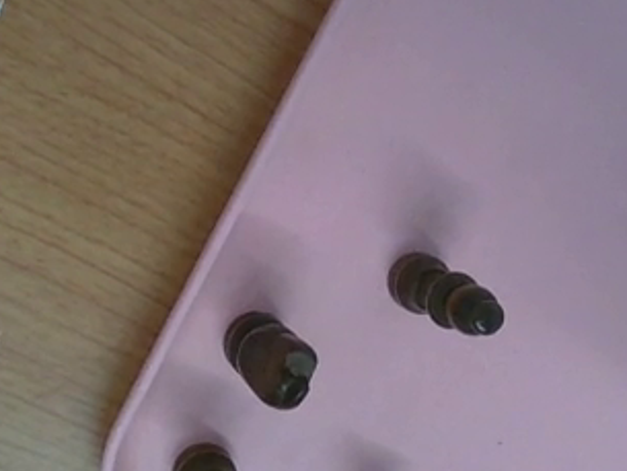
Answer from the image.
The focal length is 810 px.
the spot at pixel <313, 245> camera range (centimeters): 21
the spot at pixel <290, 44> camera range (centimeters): 21
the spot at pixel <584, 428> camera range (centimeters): 25
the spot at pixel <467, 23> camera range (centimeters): 22
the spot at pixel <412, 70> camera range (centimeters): 22
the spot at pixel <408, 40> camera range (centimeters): 22
